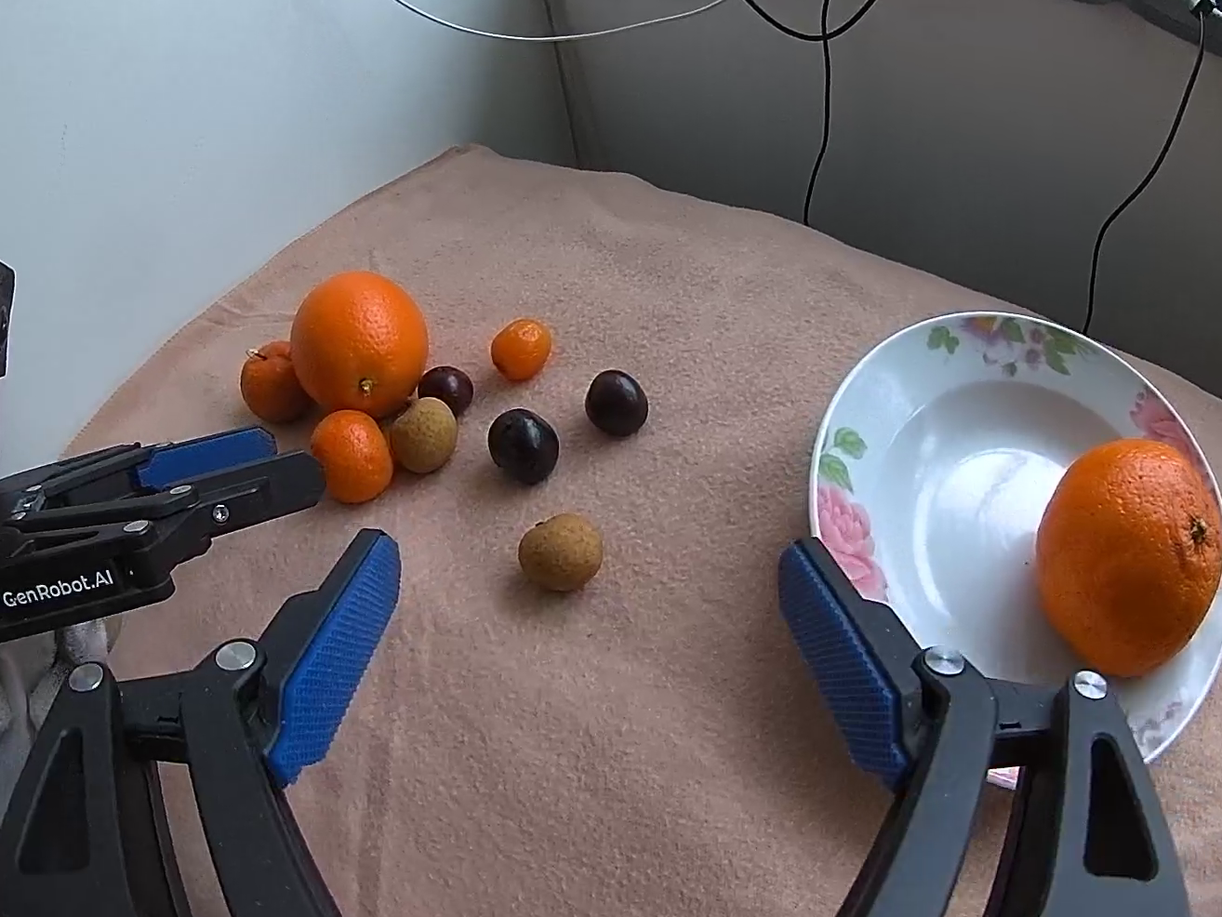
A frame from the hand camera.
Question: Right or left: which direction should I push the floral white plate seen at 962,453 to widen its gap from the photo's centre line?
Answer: right

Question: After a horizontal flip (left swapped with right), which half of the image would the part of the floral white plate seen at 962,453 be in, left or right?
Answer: left

